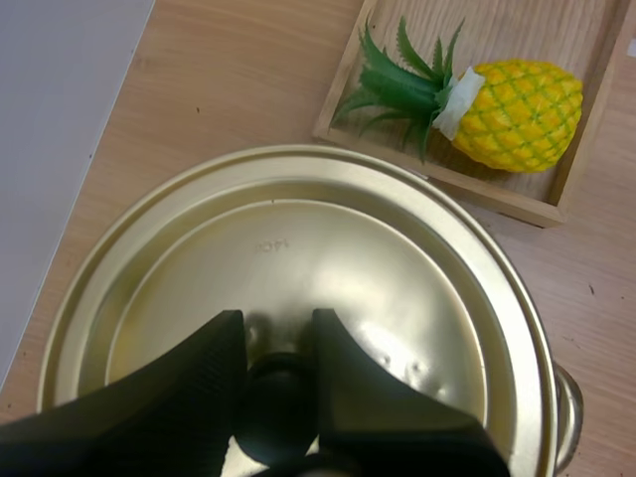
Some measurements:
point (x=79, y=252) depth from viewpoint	267 millimeters
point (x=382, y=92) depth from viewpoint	201 millimeters
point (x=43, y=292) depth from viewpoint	266 millimeters
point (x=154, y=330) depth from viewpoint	139 millimeters
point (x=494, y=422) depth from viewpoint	130 millimeters
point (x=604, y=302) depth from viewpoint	244 millimeters
